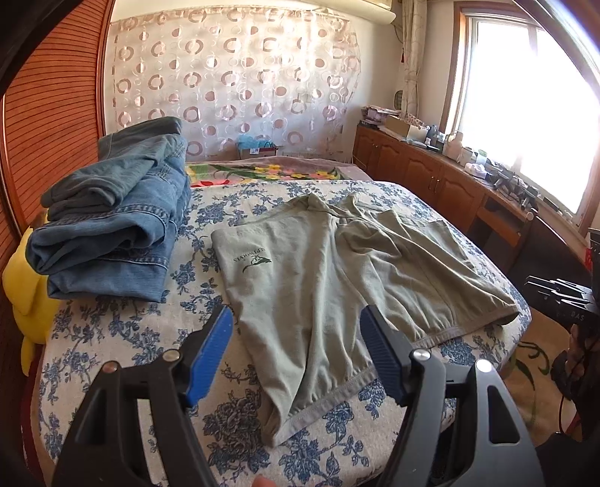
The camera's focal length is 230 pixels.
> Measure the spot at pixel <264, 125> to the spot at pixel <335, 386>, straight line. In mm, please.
2122 millimeters
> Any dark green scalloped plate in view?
Nope
